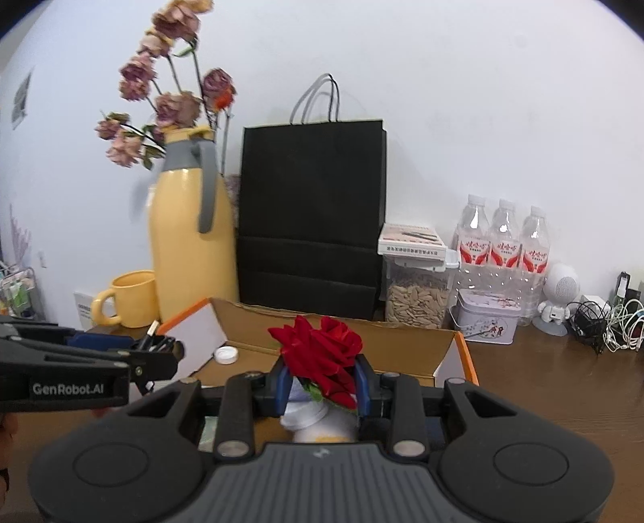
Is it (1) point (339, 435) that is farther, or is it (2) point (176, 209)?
(2) point (176, 209)

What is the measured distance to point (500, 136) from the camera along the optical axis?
425 millimetres

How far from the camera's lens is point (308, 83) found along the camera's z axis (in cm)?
49.0

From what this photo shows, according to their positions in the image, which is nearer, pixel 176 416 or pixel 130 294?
pixel 176 416

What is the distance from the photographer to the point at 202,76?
0.529m

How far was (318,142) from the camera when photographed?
0.432m

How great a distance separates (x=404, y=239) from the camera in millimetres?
414

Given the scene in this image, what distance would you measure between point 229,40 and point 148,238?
22.29 inches

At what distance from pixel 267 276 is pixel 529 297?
0.483 meters

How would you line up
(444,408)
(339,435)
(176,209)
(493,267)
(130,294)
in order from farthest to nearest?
(493,267) > (130,294) > (176,209) > (339,435) > (444,408)

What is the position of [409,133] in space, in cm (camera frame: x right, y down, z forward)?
(15.8, -28.7, 47.8)

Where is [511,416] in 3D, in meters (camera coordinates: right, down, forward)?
(0.052, 0.035, 0.065)

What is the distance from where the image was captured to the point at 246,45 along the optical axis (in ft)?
1.583

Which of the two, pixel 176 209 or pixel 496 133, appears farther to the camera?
pixel 496 133

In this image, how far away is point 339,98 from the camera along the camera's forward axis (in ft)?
1.599

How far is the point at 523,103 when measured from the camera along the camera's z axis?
38.4 centimetres

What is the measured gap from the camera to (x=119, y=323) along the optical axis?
0.432 metres

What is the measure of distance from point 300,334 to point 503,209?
491 mm

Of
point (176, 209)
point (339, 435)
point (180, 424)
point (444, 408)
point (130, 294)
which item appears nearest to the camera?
point (180, 424)

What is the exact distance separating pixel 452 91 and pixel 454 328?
43.0 cm

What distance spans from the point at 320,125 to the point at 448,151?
23.6 cm

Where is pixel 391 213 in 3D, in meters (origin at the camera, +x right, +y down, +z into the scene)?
(0.128, -0.144, 0.540)

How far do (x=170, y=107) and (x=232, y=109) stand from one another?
21.8cm
